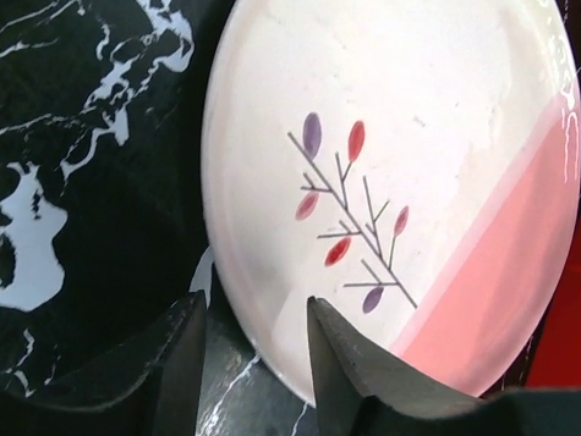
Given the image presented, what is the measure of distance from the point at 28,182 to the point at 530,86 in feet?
0.716

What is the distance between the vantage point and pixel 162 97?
146 millimetres

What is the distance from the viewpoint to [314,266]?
17.3 cm

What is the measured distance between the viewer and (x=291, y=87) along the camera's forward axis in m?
0.163

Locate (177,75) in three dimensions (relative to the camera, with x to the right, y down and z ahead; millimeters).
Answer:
(-35, -44, 148)

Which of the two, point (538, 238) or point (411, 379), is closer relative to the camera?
point (411, 379)

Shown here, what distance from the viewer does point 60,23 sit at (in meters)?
0.129

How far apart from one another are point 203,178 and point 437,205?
0.348ft

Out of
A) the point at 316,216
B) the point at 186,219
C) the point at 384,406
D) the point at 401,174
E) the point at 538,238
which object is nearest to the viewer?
the point at 384,406

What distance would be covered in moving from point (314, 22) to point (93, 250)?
105 millimetres

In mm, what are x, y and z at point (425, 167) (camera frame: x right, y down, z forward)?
(55, -20, 200)

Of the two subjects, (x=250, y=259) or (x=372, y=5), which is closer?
(x=250, y=259)

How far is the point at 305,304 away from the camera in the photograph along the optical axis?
0.565ft

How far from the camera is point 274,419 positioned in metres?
0.174

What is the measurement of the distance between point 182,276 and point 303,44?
88 millimetres

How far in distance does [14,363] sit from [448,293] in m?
0.171

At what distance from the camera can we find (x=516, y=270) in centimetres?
23.8

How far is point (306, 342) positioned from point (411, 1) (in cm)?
13.6

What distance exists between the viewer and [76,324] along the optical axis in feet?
0.440

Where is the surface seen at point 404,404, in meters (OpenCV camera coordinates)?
(0.016, 0.027, 0.067)

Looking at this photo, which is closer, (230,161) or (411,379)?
(411,379)

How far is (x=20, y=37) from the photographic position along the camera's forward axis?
0.407 ft

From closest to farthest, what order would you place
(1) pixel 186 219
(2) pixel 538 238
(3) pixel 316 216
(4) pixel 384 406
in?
1. (4) pixel 384 406
2. (1) pixel 186 219
3. (3) pixel 316 216
4. (2) pixel 538 238
